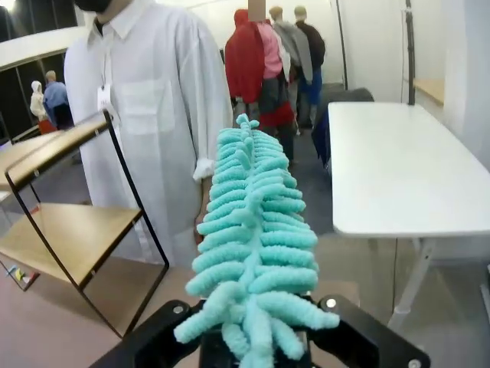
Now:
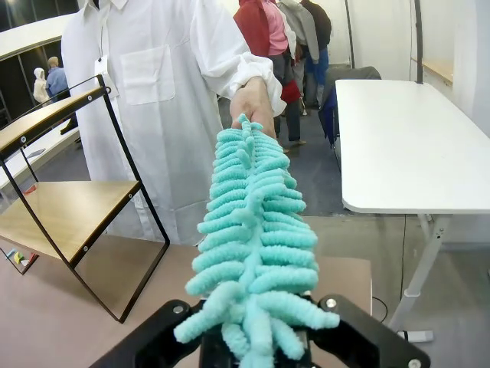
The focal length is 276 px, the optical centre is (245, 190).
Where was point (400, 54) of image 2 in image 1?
[392, 73]
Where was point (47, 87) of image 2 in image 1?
[44, 100]
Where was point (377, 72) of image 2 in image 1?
[369, 93]
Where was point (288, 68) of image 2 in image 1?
[282, 90]
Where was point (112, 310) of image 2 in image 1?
[116, 328]
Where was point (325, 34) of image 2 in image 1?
[318, 55]
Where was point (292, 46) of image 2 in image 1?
[287, 68]
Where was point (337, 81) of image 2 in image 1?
[329, 104]
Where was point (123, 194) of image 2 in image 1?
[127, 221]
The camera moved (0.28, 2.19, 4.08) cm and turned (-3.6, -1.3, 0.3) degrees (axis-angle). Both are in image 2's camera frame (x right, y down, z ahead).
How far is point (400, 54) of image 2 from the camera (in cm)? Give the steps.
Same point in image 1: (392, 73)
Lens distortion: too large to triangulate
Estimated depth ≈ 280.9 cm
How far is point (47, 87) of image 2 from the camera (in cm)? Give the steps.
Same point in image 1: (44, 100)
Lens distortion: too large to triangulate
Estimated depth ≈ 364.3 cm
